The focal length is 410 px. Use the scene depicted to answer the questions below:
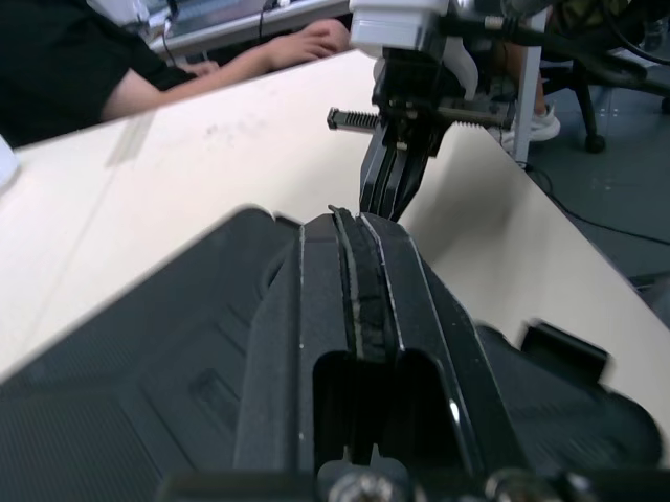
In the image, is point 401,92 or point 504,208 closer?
point 401,92

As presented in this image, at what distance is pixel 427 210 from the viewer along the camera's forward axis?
31.9 cm

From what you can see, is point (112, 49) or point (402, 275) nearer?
point (402, 275)

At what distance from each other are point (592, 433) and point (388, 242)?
0.332ft

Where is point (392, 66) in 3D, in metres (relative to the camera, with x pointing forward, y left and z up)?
(0.223, -0.030, 0.100)

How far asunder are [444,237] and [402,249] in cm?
22.8

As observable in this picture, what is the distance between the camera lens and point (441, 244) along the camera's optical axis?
28.4 centimetres

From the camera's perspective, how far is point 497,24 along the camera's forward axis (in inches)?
8.26

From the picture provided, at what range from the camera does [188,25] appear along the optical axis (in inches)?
37.73

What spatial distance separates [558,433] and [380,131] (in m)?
0.191

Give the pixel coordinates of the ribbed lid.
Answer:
(157, 366)

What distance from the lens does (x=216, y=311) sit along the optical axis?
0.222 metres

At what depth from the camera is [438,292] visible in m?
0.065

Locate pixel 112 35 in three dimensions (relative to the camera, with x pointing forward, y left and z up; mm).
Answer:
(843, 462, 446)

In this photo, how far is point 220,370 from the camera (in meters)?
0.179

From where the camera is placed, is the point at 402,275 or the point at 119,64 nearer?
the point at 402,275

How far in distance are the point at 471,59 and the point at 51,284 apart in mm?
419

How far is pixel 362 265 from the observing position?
0.226 feet
